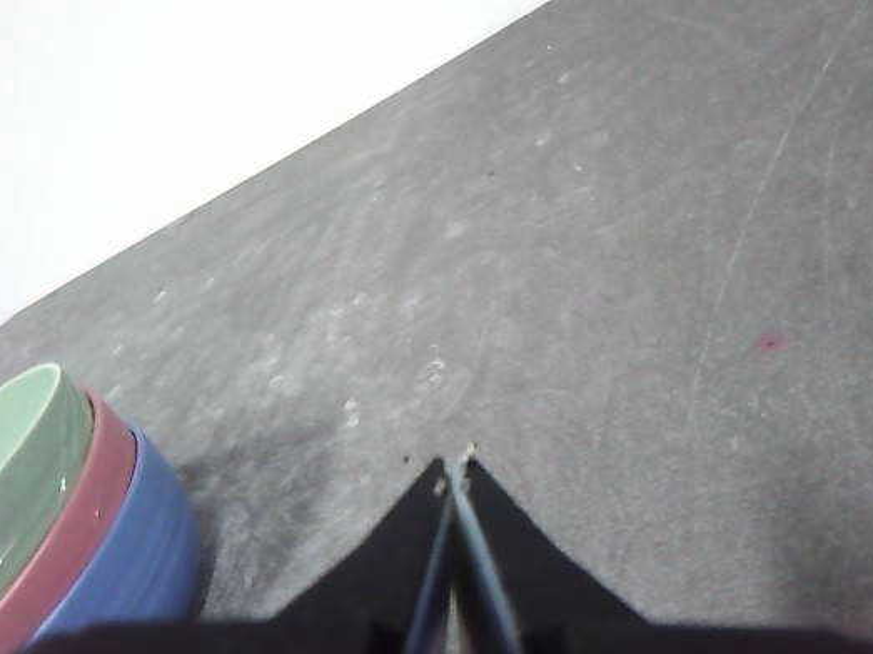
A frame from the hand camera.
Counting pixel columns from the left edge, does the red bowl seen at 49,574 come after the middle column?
No
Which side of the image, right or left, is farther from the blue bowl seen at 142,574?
Right
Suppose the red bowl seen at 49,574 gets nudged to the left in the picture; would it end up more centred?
No
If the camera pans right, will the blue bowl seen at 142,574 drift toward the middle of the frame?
No
